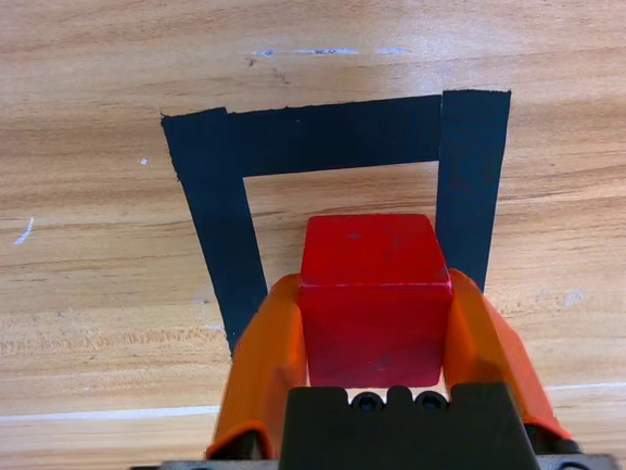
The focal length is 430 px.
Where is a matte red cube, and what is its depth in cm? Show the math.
Location: (374, 292)
Opposite edges: (298, 300), (450, 300)
Span in pixels = 450 - 298 = 152 px
Actual span ~ 3.9 cm
Distance from the camera = focal length * actual span / span in pixels = 430 * 3.9 / 152 = 11.0 cm
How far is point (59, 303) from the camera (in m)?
0.163
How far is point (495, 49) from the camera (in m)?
0.116
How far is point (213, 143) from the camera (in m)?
0.129
